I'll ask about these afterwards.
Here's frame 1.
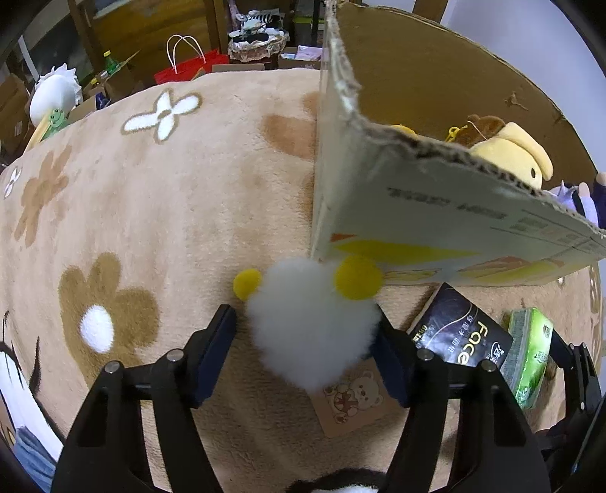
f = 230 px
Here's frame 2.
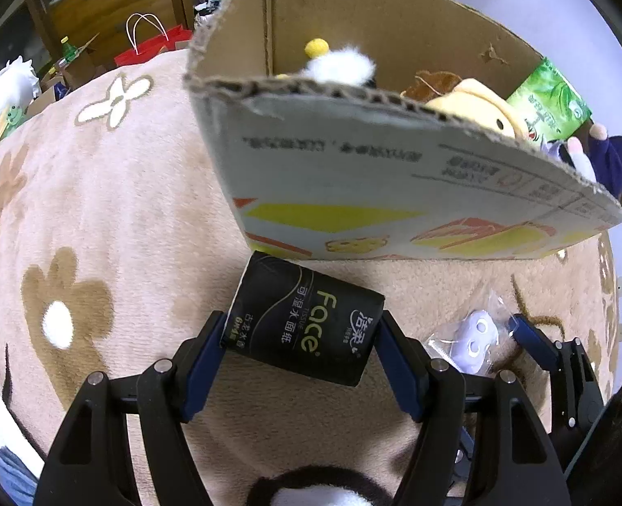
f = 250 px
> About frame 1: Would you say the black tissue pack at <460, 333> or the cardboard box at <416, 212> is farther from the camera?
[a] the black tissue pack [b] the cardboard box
[a]
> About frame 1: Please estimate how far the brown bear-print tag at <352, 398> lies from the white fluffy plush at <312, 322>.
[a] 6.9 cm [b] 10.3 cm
[a]
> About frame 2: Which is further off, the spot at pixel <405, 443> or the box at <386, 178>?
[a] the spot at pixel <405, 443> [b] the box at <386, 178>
[a]
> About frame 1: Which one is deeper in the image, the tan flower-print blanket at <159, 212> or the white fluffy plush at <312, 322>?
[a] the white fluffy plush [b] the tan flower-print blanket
[b]
